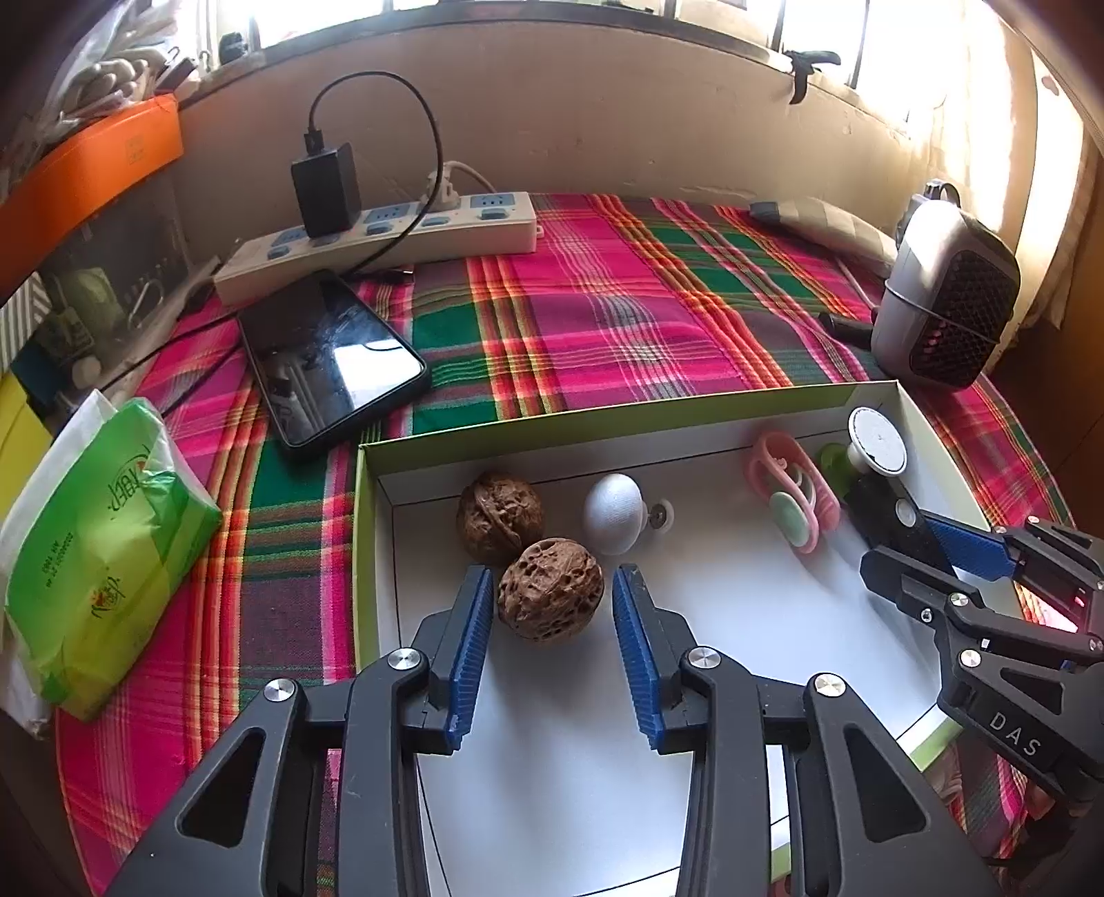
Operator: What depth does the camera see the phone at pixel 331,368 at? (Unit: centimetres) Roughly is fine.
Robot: About 18 cm.
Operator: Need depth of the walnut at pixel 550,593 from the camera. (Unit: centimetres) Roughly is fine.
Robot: It's about 10 cm away.
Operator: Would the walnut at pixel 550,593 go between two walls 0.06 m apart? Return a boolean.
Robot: true
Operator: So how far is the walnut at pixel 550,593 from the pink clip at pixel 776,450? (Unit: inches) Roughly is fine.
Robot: About 4 in apart.
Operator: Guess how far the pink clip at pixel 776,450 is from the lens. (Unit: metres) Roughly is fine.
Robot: 0.15 m, roughly.
